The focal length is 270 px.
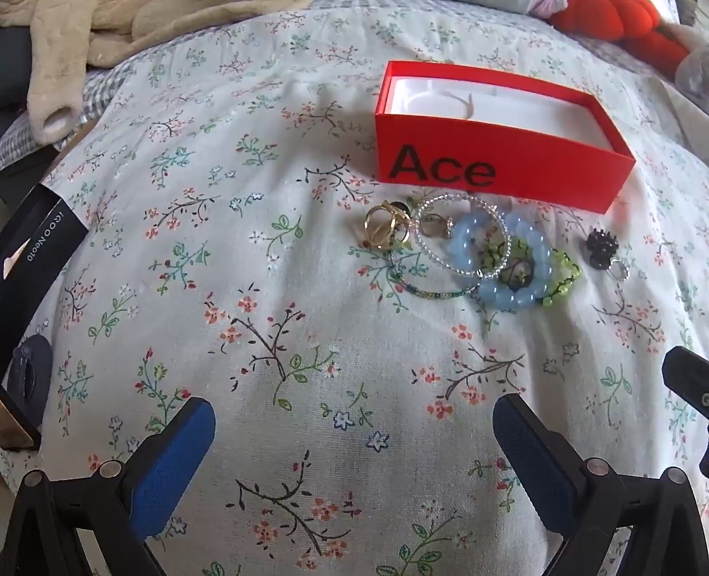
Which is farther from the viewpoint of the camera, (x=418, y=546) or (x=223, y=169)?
(x=223, y=169)

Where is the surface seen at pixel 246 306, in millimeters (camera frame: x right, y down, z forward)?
(-60, 5, 171)

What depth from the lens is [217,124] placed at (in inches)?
10.32

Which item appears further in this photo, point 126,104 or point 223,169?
point 126,104

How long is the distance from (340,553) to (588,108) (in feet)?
1.117

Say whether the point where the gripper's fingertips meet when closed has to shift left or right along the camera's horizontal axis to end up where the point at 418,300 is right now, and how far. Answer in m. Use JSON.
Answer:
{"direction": "right", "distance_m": 0.034}

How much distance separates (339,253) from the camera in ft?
0.613

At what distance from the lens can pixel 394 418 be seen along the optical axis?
0.446ft

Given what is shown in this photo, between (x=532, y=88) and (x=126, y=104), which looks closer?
(x=532, y=88)

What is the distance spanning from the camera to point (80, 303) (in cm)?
17.4

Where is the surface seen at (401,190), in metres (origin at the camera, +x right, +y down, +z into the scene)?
(0.032, -0.073, 0.212)

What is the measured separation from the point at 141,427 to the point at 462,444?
0.527 feet

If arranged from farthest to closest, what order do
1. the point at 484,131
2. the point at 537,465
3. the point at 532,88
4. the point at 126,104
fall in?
the point at 126,104, the point at 532,88, the point at 484,131, the point at 537,465

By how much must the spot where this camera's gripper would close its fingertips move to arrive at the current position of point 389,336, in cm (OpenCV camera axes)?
(1.7, -1.5, 2.8)

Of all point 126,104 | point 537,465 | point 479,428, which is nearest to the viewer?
point 537,465

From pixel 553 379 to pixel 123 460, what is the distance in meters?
0.231

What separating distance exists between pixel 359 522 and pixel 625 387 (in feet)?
0.510

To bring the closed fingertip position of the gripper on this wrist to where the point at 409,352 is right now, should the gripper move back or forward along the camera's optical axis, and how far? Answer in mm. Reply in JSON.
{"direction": "forward", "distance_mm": 23}

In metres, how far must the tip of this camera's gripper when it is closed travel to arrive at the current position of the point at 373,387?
0.018

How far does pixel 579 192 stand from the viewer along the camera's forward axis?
0.179m

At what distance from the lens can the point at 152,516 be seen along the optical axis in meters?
0.054

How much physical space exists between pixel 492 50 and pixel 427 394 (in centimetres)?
47.0

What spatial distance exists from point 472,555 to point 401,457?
0.060 meters

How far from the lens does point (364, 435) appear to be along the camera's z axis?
0.133 m

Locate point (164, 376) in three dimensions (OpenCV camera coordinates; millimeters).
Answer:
(-103, 42, 148)

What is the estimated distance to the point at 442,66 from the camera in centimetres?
20.1

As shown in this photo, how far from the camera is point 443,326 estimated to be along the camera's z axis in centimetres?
16.1
